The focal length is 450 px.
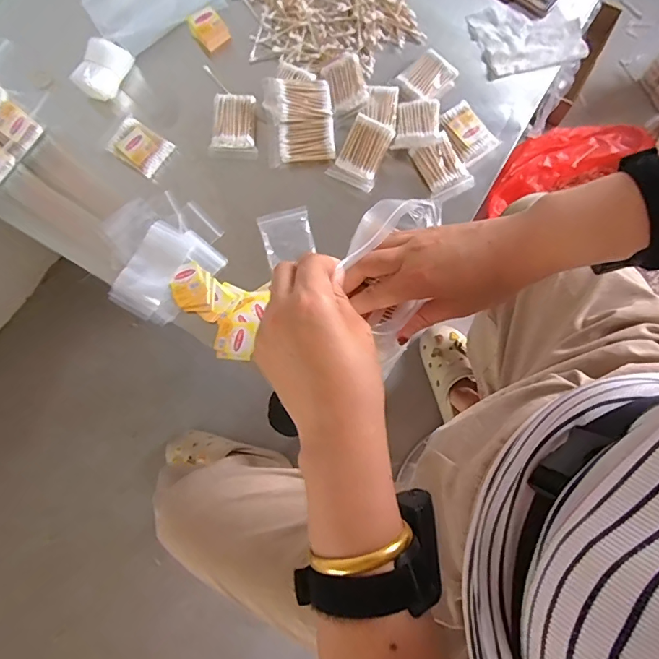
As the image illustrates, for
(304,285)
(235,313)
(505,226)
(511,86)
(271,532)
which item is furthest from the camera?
(511,86)

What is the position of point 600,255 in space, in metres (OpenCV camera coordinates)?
(0.176, -0.048, 0.293)

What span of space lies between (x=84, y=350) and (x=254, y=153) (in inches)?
26.07

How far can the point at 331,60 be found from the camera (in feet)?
2.08

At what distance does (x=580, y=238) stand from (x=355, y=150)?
0.38 meters

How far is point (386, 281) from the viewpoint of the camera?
13.90 inches

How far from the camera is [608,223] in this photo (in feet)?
0.94

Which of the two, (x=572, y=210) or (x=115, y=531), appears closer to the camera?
(x=572, y=210)

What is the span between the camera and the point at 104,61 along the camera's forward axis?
0.61 metres

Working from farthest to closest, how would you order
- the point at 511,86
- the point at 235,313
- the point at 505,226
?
the point at 511,86 → the point at 235,313 → the point at 505,226

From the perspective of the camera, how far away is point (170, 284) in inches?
22.64

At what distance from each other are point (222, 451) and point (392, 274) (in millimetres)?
688

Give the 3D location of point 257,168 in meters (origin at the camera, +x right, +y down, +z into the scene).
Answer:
(-0.100, -0.226, 0.630)

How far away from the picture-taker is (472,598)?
1.099ft

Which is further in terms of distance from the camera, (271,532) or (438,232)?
(271,532)

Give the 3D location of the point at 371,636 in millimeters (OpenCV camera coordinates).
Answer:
(22, 166, 244)

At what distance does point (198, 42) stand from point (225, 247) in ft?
1.07

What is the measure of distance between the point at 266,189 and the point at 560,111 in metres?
0.85

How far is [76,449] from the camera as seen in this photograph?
98.7 cm

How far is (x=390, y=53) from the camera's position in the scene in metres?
0.66

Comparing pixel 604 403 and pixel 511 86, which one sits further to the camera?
pixel 511 86

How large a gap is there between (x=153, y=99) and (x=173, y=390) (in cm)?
65.7

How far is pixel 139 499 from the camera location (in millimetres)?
975
